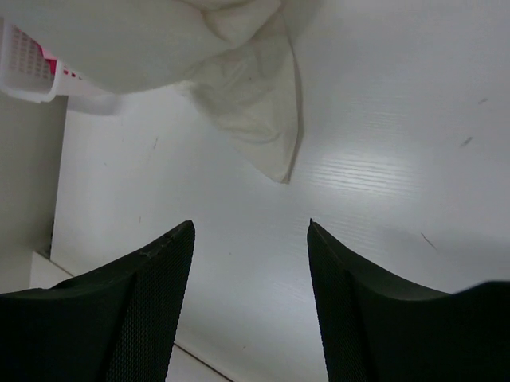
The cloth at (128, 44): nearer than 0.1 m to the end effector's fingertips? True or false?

False

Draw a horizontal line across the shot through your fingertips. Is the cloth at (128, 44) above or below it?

Above

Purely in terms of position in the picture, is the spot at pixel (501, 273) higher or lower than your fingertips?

Lower

